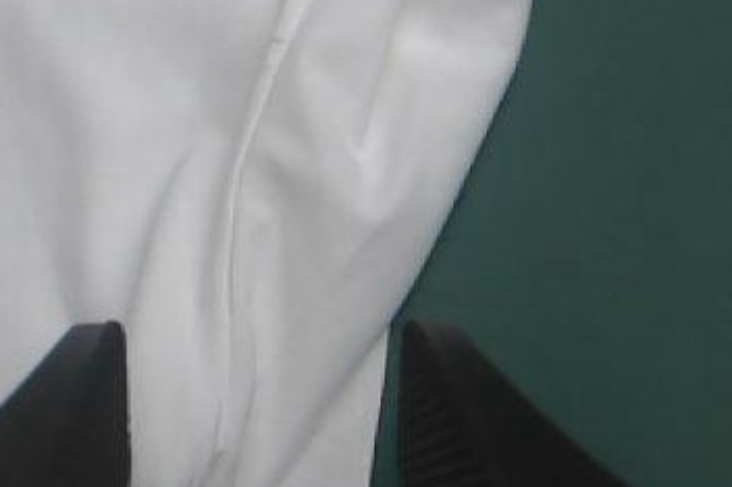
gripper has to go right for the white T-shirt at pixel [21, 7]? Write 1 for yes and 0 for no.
0
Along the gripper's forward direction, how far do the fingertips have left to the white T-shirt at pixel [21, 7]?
20.1cm
